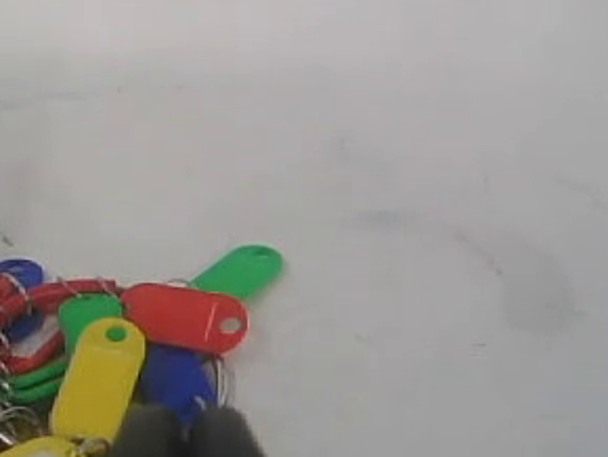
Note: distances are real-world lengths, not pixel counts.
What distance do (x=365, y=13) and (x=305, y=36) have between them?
4.5 centimetres

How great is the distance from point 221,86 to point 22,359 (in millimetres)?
217

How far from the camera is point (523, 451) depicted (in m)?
0.34

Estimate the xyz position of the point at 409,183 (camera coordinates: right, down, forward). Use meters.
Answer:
(0.044, -0.019, 0.450)

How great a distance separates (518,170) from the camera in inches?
18.23

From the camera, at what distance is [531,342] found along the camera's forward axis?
379 millimetres

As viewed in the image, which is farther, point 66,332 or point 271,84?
point 271,84

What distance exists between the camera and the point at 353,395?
35.1 centimetres

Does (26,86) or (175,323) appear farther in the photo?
(26,86)

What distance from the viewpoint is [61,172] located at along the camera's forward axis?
1.447ft

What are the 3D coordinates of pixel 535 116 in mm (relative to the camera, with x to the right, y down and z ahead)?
(106, -52, 498)

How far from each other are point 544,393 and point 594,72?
229 millimetres

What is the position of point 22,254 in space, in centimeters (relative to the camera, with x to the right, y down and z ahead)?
(-11.0, 1.0, 39.5)

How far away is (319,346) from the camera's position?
0.37 meters

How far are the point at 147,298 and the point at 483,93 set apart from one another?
0.767 ft

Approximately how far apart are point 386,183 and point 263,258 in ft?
0.27

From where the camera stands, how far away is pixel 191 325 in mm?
340

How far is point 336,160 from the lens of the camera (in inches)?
18.14

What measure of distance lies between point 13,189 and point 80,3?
0.592ft

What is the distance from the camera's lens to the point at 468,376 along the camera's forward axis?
1.189 ft
